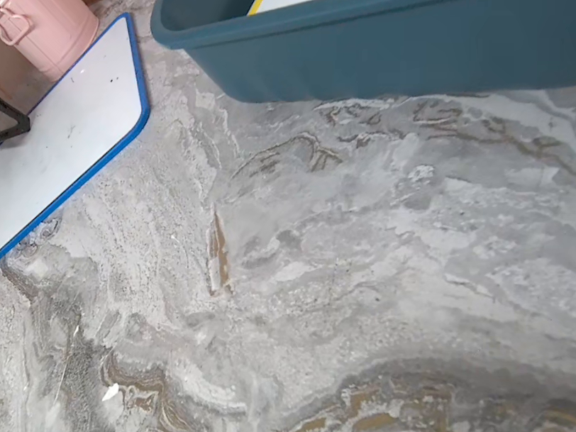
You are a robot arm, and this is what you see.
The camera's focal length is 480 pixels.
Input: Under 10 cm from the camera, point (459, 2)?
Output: No
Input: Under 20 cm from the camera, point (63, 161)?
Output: No
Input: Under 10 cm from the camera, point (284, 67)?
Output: No
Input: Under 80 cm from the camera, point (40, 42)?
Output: Yes
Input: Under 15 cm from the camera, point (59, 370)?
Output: No
